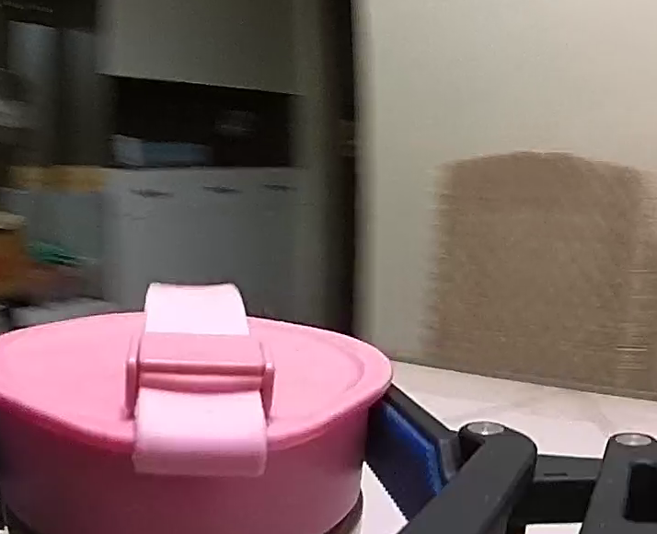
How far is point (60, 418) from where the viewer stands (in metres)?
0.11

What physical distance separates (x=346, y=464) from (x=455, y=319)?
116.4cm

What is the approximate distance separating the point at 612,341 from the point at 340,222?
236.2 centimetres

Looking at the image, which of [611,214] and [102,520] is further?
[611,214]

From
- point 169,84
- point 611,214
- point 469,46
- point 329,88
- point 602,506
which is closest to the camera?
point 602,506

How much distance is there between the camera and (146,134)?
279.9 centimetres

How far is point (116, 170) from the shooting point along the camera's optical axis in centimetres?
252.2

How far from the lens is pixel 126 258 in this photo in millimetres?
2522

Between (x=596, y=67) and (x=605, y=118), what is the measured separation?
9.8 cm

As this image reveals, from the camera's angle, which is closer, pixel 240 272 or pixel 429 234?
pixel 429 234

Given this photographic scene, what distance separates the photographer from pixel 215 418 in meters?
0.11

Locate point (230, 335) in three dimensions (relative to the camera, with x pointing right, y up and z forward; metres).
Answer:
(-0.018, -0.013, 0.130)

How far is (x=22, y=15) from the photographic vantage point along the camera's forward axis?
237.4 centimetres

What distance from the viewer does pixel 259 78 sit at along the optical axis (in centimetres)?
309.5

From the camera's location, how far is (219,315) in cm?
13.9

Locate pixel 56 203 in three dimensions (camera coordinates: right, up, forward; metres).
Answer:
(-1.068, 0.252, 2.556)

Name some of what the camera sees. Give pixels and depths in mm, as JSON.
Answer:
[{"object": "pink cap", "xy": [177, 444], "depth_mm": 102}]

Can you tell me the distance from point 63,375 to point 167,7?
2.78 meters
